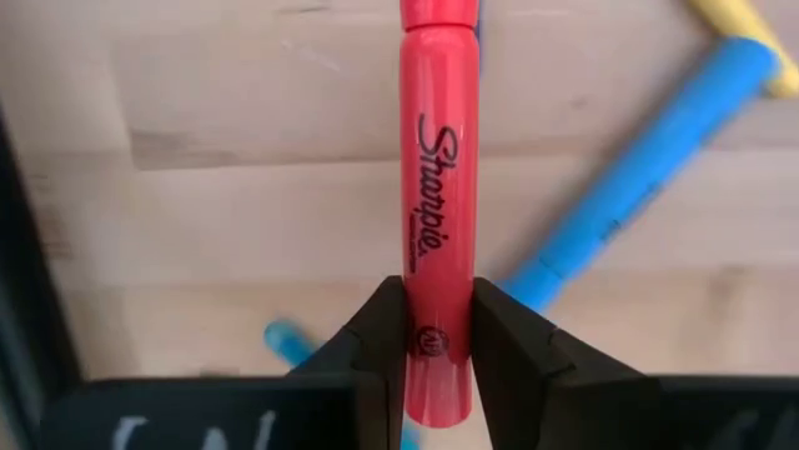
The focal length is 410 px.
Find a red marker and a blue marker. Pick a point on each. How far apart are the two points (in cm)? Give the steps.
Red marker: pixel (440, 55), depth ≈ 8.1 cm
Blue marker: pixel (742, 64), depth ≈ 12.3 cm
Gap across the image ≈ 9.8 cm
Depth gap = 12.3 - 8.1 = 4.2 cm
Total distance = √(gap across the image² + depth gap²) = √(9.8² + 4.2²) = 10.7 cm
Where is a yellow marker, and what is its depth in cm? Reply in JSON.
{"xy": [750, 25], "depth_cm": 13.1}
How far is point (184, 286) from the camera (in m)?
0.16
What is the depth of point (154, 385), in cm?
3.6
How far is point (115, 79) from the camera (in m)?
0.14
